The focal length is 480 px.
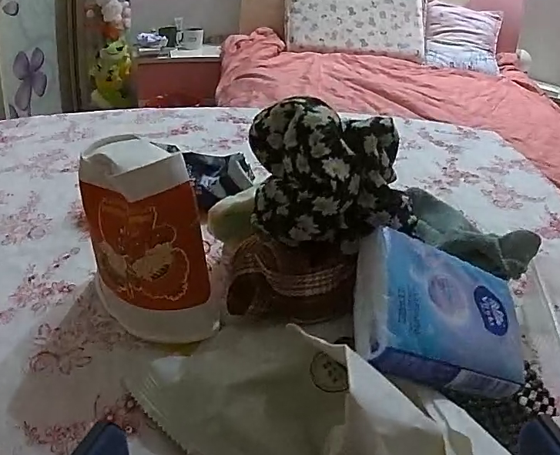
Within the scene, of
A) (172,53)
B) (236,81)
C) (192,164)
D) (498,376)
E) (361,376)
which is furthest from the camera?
(172,53)

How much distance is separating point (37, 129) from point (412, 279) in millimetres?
456

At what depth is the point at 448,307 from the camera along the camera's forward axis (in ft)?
0.545

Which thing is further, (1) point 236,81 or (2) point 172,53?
(2) point 172,53

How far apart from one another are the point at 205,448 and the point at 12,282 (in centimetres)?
17.0

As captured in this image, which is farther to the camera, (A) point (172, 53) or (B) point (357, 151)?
(A) point (172, 53)

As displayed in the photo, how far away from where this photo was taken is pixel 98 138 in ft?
1.457

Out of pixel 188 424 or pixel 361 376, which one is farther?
pixel 188 424

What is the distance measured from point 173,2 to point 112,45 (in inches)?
14.69

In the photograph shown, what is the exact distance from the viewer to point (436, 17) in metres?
2.147

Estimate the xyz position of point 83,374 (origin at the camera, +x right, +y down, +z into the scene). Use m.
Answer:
(-0.093, 0.065, 0.201)

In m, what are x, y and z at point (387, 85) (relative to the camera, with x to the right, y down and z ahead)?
(0.385, -0.536, 1.692)

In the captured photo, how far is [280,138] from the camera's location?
18.9 cm

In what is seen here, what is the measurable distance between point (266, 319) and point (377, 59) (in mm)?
2029

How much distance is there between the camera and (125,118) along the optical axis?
493 millimetres

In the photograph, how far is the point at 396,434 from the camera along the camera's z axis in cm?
11.4

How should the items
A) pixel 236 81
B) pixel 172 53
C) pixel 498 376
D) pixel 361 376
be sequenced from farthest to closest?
1. pixel 172 53
2. pixel 236 81
3. pixel 498 376
4. pixel 361 376

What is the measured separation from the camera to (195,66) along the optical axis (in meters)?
2.036

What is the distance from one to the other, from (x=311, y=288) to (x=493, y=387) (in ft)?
0.271

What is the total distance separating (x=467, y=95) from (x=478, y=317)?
1811 mm

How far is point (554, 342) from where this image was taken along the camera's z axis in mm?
235

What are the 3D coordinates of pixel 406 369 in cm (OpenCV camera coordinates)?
(4.3, 4.8, 15.2)

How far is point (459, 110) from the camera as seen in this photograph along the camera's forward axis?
5.202ft
